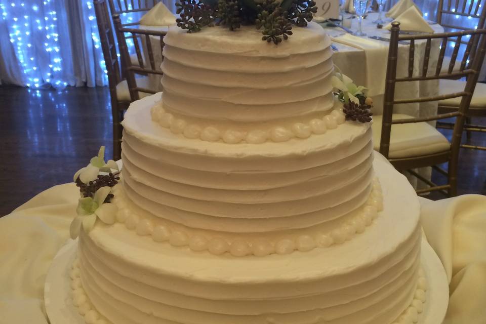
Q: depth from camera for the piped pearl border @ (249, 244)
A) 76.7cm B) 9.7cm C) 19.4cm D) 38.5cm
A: A)
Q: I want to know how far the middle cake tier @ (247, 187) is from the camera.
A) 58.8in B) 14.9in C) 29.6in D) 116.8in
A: C)
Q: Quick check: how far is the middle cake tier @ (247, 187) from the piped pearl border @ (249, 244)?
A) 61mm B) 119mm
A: A)
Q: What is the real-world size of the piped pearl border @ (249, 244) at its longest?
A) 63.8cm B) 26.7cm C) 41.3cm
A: B)
